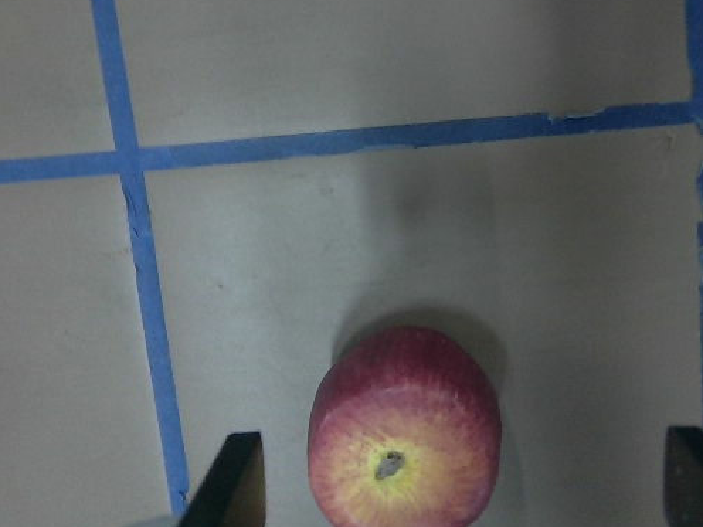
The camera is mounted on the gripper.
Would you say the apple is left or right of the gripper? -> left
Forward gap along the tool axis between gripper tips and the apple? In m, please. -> about 0.063 metres
